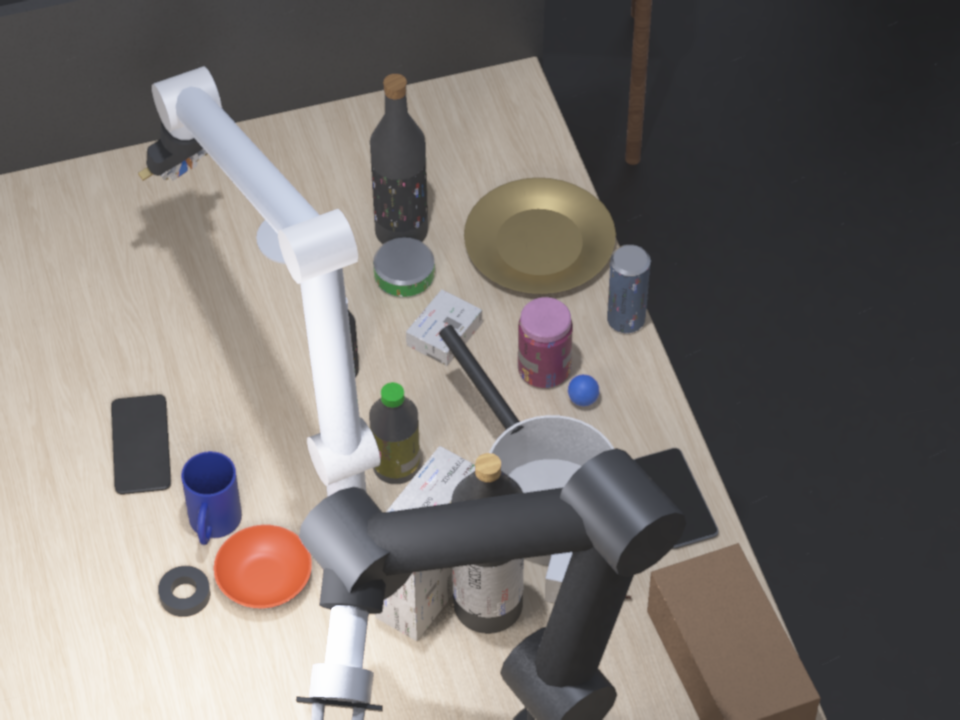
From the camera, how far is the mug located at column 211, row 495 in m? Answer in JSON. -> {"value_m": 3.07}
Give the depth of the plate located at column 539, row 235 relative to the camera. In m, please. Answer in JSON. -> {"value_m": 3.45}
Depth estimate for the bowl located at column 262, row 566, please. In m, please. Answer in JSON. -> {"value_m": 3.12}
Work out how far the phone located at column 140, row 444 is from the camera's viewpoint. In m, please. Answer in JSON. -> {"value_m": 3.23}
From where this photo was taken, how far away is pixel column 161, row 475 in m? Answer in JSON. -> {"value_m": 3.20}
what's the real distance the bowl located at column 262, row 566 to the plate located at column 539, row 235
In m, please. Answer in JSON. -> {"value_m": 0.66}
How far is pixel column 622, row 533 from where the picture was taken in m? Answer in JSON. -> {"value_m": 2.56}
is pixel column 5, row 464 more distant from the lens than pixel column 686, row 317
Answer in JSON. -> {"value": false}
